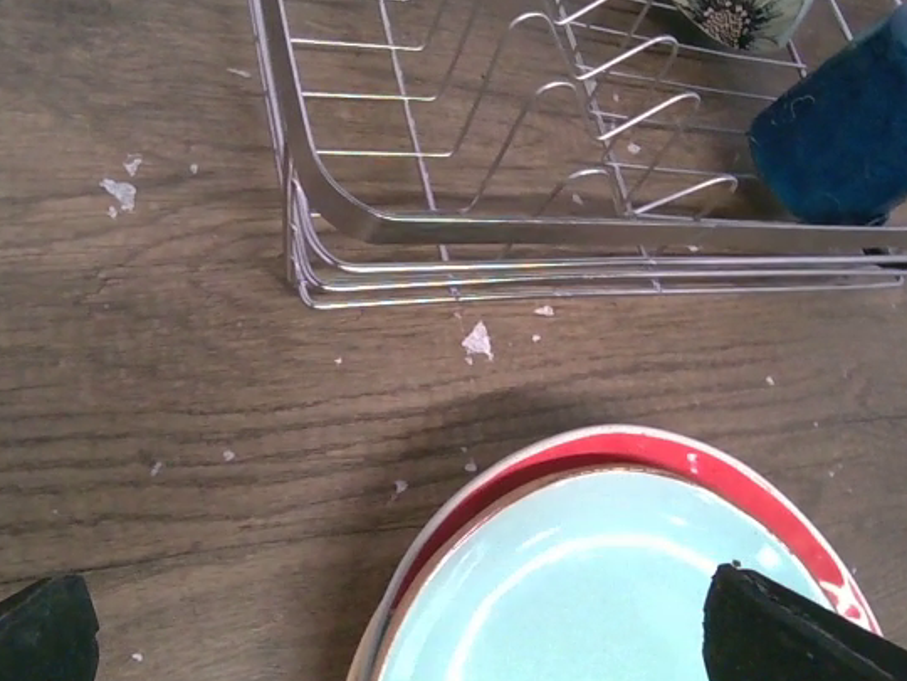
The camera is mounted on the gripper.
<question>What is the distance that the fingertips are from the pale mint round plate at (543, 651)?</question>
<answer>~151 millimeters</answer>
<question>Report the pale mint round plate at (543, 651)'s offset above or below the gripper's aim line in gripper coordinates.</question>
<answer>down 110 millimeters</answer>
